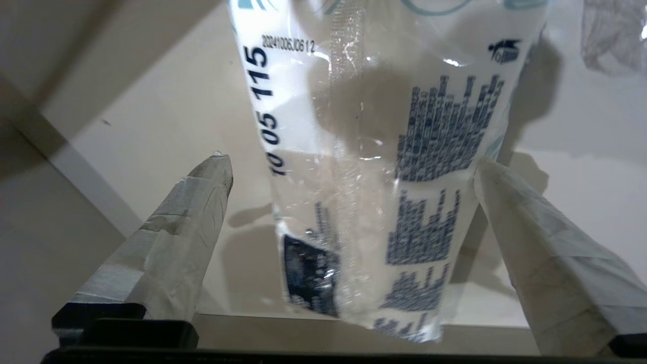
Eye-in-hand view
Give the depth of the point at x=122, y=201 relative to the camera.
The camera is 32.3 cm from the point at x=122, y=201.
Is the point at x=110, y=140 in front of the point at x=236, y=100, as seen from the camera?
No
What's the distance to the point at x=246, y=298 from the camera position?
33.8 cm, roughly.
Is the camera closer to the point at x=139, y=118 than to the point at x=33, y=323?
Yes
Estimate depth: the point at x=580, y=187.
Looks like 15.5 cm.
